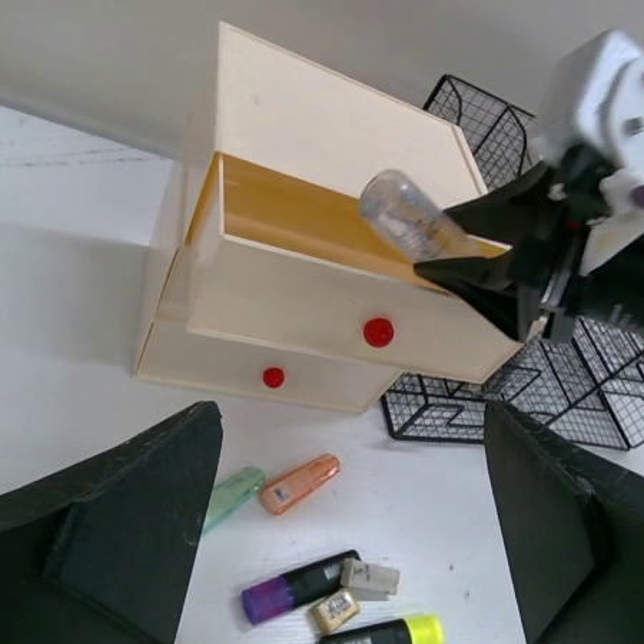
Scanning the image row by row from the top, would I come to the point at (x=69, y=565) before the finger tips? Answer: No.
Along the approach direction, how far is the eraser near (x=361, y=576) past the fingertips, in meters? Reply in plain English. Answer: Only counting the approach direction, the eraser near (x=361, y=576) is forward of the fingertip plane by 0.060 meters.
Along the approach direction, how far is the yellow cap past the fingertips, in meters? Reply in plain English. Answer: Only counting the approach direction, the yellow cap is forward of the fingertip plane by 0.028 meters.
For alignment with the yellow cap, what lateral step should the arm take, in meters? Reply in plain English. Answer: Seen from the wrist camera, the yellow cap is offset from the fingertips by 0.051 meters to the right.
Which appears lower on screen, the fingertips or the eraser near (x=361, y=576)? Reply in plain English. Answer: In the image, the eraser near (x=361, y=576) appears lower than the fingertips.
